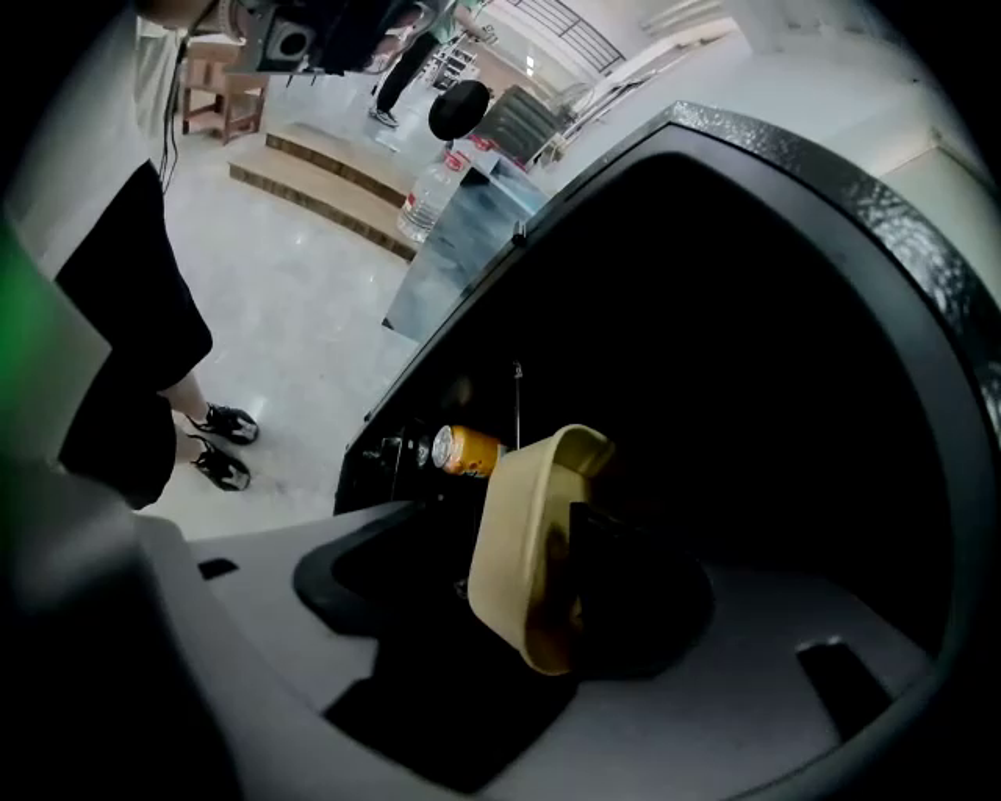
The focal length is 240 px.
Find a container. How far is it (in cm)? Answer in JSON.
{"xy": [534, 484], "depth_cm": 9.0}
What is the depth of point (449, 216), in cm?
60.5
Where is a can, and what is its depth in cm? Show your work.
Location: (466, 454)
Edges: (459, 474), (470, 428)
Size in the image = √((470 − 459)² + (474 − 428)²) = 47 px
Physical size ≈ 5.8 cm
Distance = focal length × physical size ÷ size in the image = 240 × 5.8 ÷ 47 = 29.6 cm
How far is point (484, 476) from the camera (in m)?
0.30
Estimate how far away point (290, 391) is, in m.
0.71
